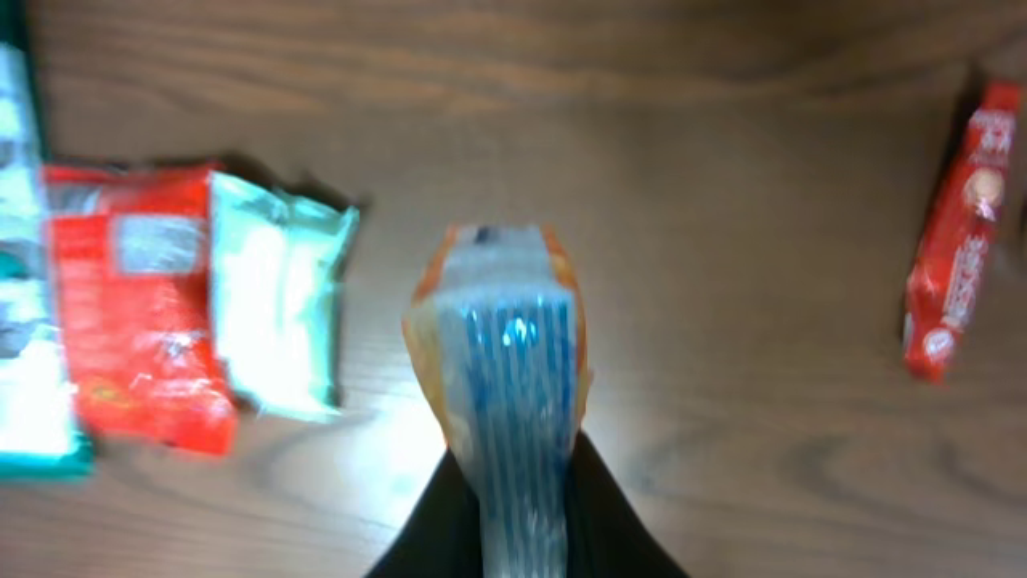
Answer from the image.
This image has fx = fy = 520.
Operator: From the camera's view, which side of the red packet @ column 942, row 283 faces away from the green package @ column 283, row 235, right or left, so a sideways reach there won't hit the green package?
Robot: right
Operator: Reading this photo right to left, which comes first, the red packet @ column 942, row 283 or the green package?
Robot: the red packet
